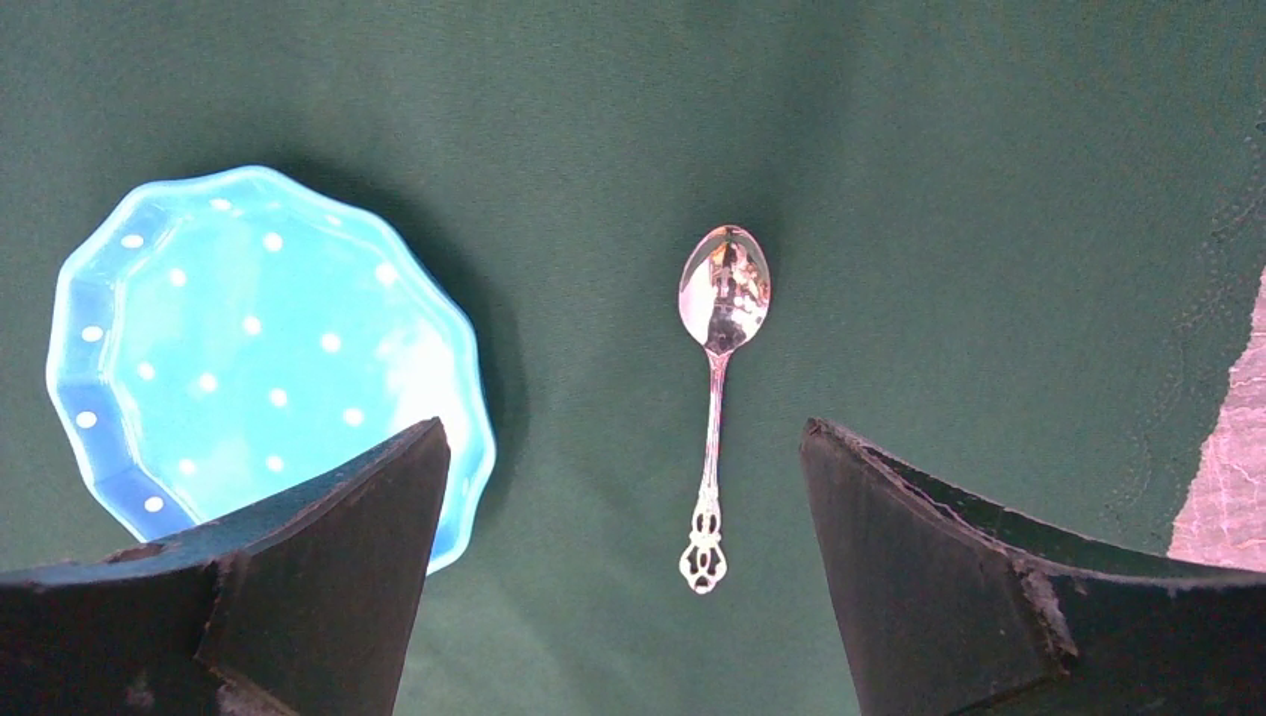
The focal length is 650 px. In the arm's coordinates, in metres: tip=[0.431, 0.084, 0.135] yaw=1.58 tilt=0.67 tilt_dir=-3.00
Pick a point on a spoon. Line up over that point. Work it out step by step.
Spoon: at (723, 291)
Going straight down, the gripper lands at: (655, 336)
Error right in the image ≈ 0.026 m
Error up in the image ≈ 0.022 m
Image right, in the arm's axes = (cos(yaw), sin(yaw)) = (cos(1.58), sin(1.58)) = (-0.009, 1.000)
Image up, in the arm's axes = (-sin(yaw), cos(yaw)) = (-1.000, -0.009)
Move = error right × image right + error up × image up = 0.026 × (-0.009, 1.000) + 0.022 × (-1.000, -0.009) = (-0.022, 0.026) m
Target = tip + move = (0.431, 0.084) + (-0.022, 0.026) = (0.409, 0.110) m
Length of the move = √((-0.022)² + 0.026²) = 0.034 m
Lined up before moving (within 0.02 m)? 0.034 ≥ 0.02, so no
